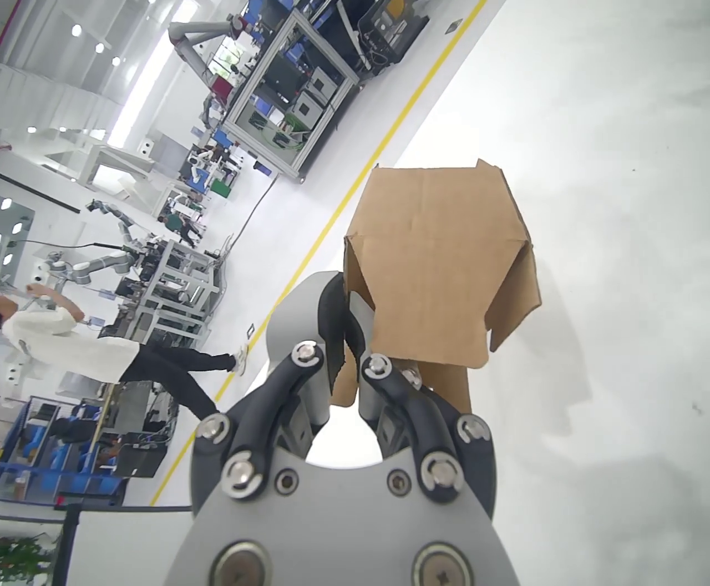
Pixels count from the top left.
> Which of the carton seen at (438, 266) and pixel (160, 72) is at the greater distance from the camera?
It would be pixel (160, 72).
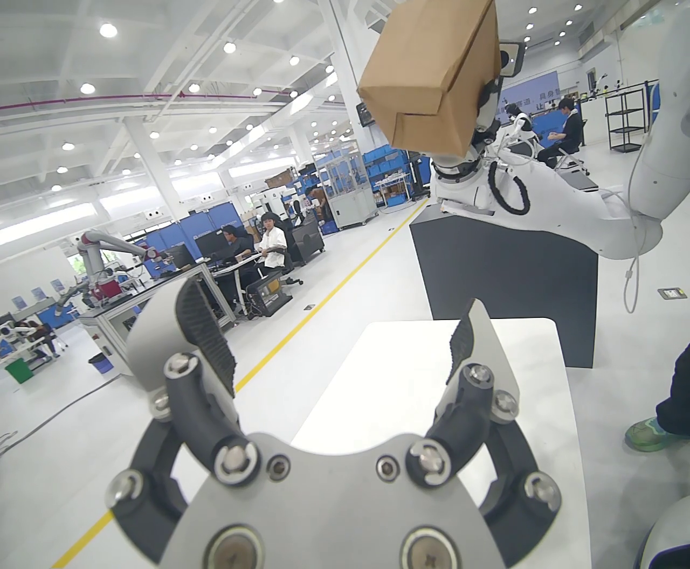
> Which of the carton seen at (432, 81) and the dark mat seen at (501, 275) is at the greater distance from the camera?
It would be the dark mat.
